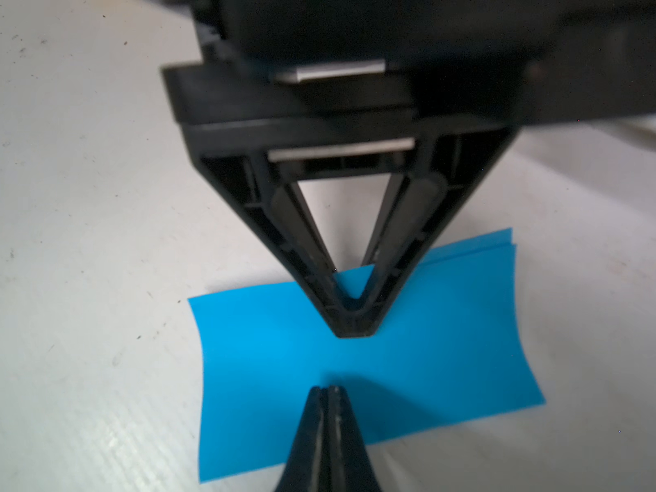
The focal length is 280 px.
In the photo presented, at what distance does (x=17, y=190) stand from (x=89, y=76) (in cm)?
7.9

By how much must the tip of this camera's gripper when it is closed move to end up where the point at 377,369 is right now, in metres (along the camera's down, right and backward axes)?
(-0.007, 0.020, -0.009)

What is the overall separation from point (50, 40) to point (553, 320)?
32.4cm

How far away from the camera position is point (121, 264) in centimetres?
11.8

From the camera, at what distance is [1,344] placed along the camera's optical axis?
0.106m

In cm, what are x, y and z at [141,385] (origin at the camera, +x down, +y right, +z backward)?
(4.7, -6.8, -9.9)

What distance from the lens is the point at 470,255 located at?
0.383ft

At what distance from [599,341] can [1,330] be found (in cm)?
23.0

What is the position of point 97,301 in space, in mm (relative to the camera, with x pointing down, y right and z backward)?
(21, -95, -111)

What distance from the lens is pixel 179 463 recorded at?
0.297 ft

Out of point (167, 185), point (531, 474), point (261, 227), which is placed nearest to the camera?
point (261, 227)

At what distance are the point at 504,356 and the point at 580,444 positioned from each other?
30 millimetres

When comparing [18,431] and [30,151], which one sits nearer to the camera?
[18,431]

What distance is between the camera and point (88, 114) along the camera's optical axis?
0.153 m

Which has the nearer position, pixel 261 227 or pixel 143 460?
pixel 261 227

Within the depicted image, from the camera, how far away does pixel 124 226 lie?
0.124 meters

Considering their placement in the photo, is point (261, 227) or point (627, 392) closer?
point (261, 227)

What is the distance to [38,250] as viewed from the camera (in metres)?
0.121

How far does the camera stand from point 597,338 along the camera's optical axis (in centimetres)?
10.3

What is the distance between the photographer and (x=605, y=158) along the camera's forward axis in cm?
13.2

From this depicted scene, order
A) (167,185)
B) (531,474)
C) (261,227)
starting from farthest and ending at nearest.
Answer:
(167,185) → (531,474) → (261,227)

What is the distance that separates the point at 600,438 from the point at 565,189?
0.091 m

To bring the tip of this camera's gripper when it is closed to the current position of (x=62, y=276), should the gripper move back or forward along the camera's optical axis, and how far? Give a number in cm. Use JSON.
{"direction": "forward", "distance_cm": 2.0}

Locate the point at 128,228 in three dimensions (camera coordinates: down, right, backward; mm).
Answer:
(-7, -91, -124)

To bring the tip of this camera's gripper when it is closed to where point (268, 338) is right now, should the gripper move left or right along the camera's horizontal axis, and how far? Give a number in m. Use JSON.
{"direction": "left", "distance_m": 0.022}

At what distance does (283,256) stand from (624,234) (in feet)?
0.469

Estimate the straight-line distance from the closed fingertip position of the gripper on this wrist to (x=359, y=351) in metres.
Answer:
0.021
